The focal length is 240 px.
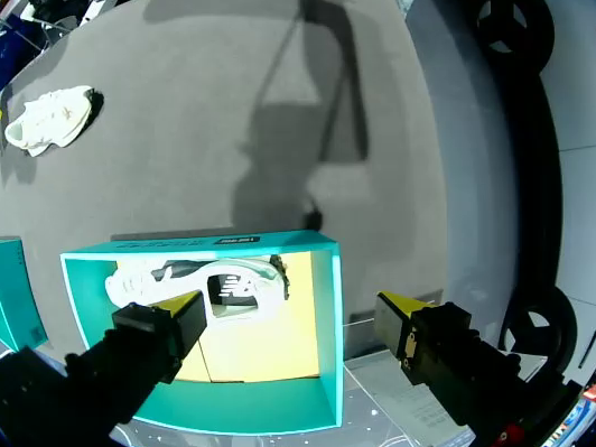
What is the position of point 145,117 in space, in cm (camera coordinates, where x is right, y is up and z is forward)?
(-27.5, 18.5, 32.8)

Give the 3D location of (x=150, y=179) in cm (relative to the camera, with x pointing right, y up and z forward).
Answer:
(-24.8, 7.0, 33.9)

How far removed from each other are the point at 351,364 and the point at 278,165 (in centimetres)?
39.2

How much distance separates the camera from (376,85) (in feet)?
1.218

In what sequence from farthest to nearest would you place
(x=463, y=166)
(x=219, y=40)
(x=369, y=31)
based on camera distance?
(x=463, y=166), (x=369, y=31), (x=219, y=40)

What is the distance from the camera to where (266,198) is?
1.197 ft

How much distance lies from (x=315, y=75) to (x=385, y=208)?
0.266 m

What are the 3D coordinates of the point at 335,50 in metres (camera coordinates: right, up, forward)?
(0.070, 0.323, 0.356)

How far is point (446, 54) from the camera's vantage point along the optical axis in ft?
3.727

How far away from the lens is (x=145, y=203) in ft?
1.119

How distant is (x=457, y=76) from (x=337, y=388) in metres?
1.878

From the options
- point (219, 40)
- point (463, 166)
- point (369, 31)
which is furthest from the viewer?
point (463, 166)

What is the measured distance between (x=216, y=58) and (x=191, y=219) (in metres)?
0.289

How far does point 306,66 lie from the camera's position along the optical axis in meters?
0.354

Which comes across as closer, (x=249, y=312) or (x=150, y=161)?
(x=249, y=312)

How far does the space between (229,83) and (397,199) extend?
1.169ft

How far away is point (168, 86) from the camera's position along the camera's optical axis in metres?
0.328

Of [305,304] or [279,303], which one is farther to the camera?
[305,304]

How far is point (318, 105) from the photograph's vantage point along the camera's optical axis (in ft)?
1.189

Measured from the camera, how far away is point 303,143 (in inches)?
14.36

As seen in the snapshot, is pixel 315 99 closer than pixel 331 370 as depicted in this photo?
No

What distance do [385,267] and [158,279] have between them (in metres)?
0.366

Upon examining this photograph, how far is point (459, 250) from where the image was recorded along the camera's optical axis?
1.210 meters
